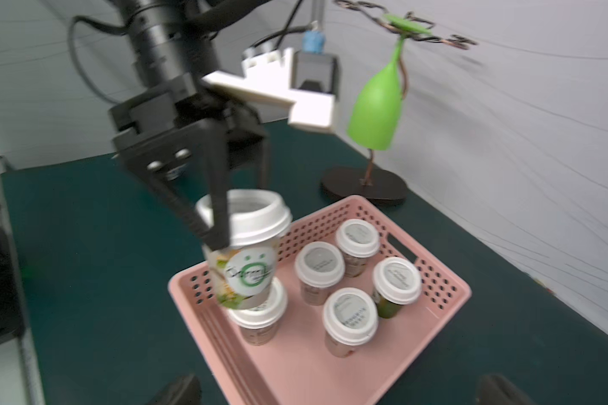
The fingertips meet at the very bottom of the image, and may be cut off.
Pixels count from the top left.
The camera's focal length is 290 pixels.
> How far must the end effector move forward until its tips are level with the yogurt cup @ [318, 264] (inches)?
~12in
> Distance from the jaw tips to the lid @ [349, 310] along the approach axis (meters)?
~0.23m
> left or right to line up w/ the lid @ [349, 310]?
right
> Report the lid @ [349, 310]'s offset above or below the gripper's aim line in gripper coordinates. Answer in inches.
down by 7in
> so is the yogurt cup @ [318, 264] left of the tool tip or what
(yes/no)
yes
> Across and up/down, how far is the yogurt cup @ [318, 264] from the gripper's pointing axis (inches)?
left by 1in and down by 6in
